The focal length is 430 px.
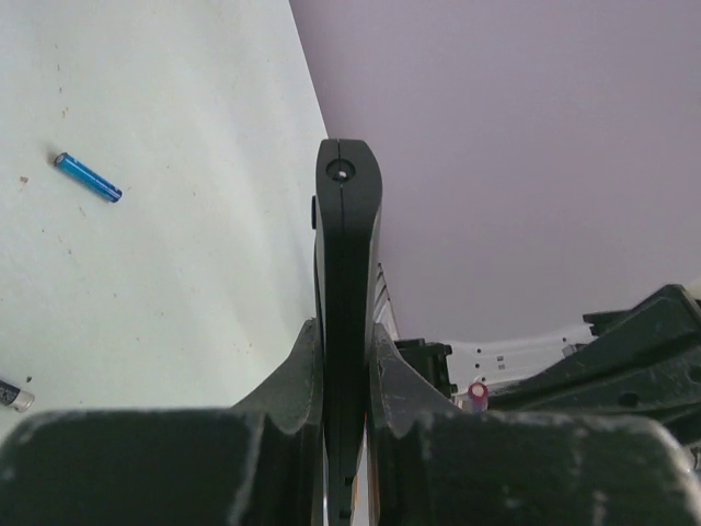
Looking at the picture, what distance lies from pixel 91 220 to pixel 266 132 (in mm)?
287

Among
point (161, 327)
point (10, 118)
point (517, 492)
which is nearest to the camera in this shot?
point (517, 492)

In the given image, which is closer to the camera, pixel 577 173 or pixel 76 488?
pixel 76 488

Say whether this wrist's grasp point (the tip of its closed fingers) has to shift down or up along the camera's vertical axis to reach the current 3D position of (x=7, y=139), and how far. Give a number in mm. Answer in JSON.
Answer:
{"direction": "up", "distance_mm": 87}

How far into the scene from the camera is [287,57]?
0.614 meters

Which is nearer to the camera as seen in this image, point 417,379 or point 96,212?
point 417,379

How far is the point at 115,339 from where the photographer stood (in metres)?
0.278

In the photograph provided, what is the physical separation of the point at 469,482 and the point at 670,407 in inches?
9.41

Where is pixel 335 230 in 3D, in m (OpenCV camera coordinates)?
(-0.003, -0.007, 0.080)

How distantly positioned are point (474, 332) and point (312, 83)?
22.43 inches

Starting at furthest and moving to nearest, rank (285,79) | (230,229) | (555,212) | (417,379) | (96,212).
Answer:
(555,212), (285,79), (230,229), (96,212), (417,379)

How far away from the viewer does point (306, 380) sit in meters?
0.093

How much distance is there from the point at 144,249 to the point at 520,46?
626 mm

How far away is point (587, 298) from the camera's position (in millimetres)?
780

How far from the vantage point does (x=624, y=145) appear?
666 mm

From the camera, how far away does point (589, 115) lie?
663 mm

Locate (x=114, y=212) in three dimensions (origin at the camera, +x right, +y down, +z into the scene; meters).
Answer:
(-0.164, -0.037, 0.290)

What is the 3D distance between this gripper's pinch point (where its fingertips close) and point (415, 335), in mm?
780

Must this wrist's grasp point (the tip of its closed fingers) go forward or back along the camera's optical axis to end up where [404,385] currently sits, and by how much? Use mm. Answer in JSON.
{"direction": "back", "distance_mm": 59}

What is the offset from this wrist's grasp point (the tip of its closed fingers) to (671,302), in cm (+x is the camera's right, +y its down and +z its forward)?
(17.0, 0.2, 7.4)

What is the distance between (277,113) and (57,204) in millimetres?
350

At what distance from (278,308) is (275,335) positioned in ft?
0.105

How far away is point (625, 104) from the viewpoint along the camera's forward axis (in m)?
0.644

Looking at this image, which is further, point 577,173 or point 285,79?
point 577,173

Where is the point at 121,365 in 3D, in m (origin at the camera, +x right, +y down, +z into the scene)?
(-0.153, 0.065, 0.279)

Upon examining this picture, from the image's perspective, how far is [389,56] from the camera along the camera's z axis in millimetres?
708

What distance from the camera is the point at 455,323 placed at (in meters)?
0.873
